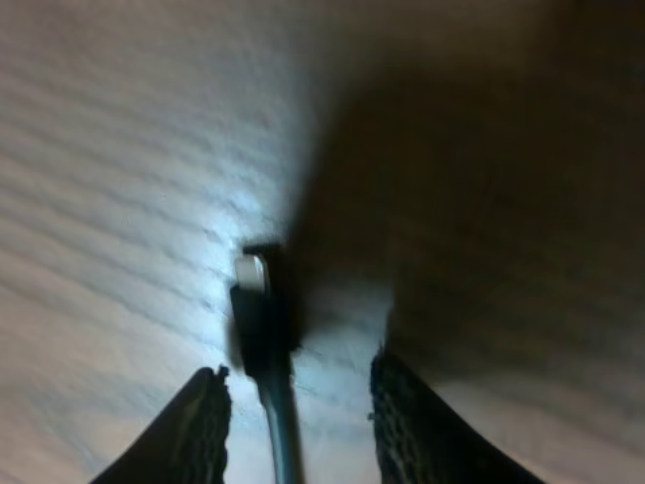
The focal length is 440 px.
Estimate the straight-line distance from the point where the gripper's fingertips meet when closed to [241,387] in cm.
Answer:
1.5

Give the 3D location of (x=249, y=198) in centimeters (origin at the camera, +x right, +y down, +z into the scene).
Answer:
(-1.5, -0.9, 8.6)

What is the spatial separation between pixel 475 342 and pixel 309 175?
0.157 feet

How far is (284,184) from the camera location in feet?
0.275

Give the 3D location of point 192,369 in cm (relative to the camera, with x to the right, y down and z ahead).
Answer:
(-3.2, 3.1, 10.5)

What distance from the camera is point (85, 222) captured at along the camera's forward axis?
0.093 m

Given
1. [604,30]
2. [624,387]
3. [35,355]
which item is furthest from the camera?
[35,355]

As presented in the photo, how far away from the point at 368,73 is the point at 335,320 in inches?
1.96

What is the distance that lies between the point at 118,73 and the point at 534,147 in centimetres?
7.6

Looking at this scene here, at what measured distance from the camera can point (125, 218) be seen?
91mm

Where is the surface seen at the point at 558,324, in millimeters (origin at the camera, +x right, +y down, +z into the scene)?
(45, 16, 88)

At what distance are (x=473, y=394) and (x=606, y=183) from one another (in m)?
0.049

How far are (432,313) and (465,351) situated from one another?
0.037 feet

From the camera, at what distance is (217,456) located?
93 millimetres

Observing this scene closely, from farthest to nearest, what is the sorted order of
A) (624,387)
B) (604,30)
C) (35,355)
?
(35,355)
(624,387)
(604,30)

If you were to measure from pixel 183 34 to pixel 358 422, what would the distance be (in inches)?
3.57

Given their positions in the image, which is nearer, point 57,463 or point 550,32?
point 550,32

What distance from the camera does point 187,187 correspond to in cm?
8.7

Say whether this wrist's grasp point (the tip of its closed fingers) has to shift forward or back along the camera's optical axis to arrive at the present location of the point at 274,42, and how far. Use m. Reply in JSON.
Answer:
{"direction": "back", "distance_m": 0.021}

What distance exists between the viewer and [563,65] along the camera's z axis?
71 millimetres

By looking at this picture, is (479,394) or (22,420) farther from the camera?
(22,420)

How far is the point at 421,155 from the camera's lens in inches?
3.12

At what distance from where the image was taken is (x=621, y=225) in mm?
80

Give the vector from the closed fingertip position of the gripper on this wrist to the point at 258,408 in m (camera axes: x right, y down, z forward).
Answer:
(-0.007, 0.006, 0.011)

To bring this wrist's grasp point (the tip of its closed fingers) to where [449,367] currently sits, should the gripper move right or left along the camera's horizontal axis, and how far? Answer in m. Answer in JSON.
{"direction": "right", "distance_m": 0.035}

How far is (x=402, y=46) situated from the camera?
0.073 meters

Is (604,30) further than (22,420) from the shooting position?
No
